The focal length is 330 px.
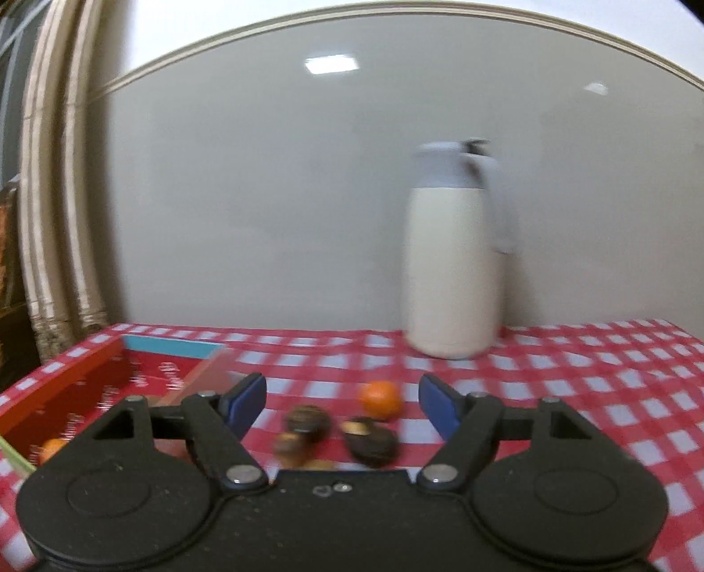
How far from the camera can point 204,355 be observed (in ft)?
1.130

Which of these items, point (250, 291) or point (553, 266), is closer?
point (553, 266)

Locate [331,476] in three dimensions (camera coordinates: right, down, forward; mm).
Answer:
(-4, 36, 55)

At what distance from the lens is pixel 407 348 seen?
0.439 metres

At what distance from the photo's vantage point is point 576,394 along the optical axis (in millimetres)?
291

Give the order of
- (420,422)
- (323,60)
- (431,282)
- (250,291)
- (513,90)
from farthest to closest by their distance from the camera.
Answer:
(250,291), (323,60), (513,90), (431,282), (420,422)

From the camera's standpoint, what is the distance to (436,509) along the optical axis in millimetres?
46

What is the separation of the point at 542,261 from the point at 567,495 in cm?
52.1

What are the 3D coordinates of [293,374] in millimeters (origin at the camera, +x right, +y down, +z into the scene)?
(-70, 106, 386)

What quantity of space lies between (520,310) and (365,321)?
10.34 inches

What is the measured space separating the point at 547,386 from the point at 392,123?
0.423 m

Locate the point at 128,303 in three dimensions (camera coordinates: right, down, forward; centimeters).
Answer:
(-50.1, 3.5, 62.7)

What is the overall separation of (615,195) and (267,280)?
0.637 m

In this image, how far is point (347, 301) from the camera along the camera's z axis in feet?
1.800

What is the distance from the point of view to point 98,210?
584 mm

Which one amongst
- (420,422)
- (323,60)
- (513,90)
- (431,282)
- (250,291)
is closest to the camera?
(420,422)

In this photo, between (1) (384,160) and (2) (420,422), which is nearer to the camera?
(2) (420,422)

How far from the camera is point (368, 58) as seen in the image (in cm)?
44.6

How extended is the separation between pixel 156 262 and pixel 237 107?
342 millimetres

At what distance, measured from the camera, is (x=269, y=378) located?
14.88 inches

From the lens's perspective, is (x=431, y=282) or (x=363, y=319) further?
(x=363, y=319)

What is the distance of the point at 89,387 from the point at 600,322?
31.03 inches

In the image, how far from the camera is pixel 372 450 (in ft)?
0.748
